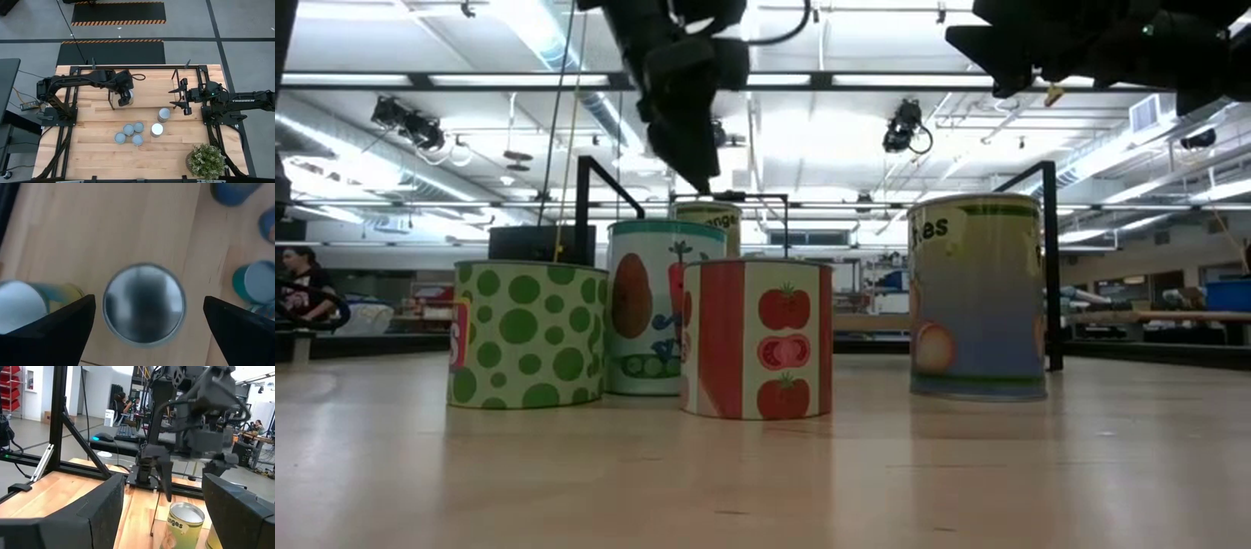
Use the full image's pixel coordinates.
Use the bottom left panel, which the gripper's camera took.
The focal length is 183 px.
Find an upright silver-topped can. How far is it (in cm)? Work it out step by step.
Location: (186, 518)
Opposite edges: (165, 523), (200, 532)
Size in pixels = √((200 - 165)² + (532 - 523)²) = 36 px
True size ≈ 6.5 cm
Depth = focal length × true size / size in pixels = 183 × 6.5 / 36 = 33.0 cm
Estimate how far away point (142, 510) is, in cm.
57.6
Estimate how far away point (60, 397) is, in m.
0.663
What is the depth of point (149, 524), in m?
0.514
